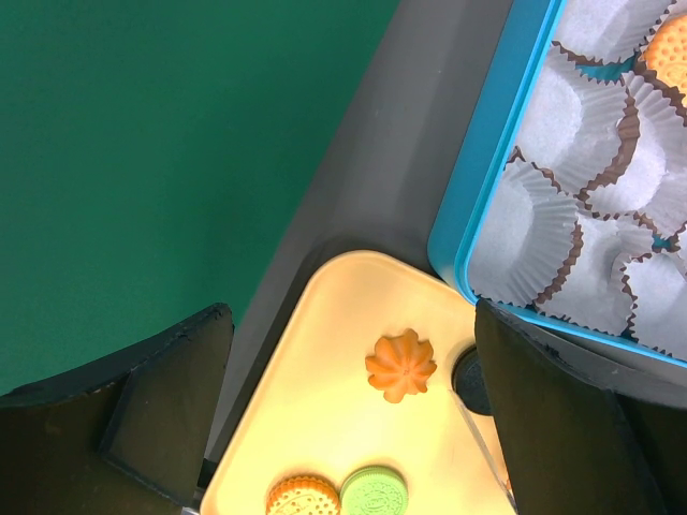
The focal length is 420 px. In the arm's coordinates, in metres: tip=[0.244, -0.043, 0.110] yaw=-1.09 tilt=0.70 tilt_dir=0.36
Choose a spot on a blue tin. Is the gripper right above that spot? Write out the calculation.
Blue tin: at (450, 231)
Where the gripper would land: (338, 265)
Gap right in the picture ~ 0.056 m
Gap up in the picture ~ 0.021 m
Picture right, in the arm's axes = (cos(yaw), sin(yaw)) = (cos(-1.09), sin(-1.09)) = (0.462, -0.887)
Picture up, in the arm's axes = (-sin(yaw), cos(yaw)) = (0.887, 0.462)
Move = gap right * picture right + gap up * picture up = 0.056 * (0.462, -0.887) + 0.021 * (0.887, 0.462) = (0.044, -0.040) m
Goal = tip + move = (0.244, -0.043) + (0.044, -0.040) = (0.288, -0.083) m
Length of the move = sqrt(0.044**2 + (-0.040)**2) = 0.059 m
Lined up (within 0.02 m)? 0.059 >= 0.02, so no
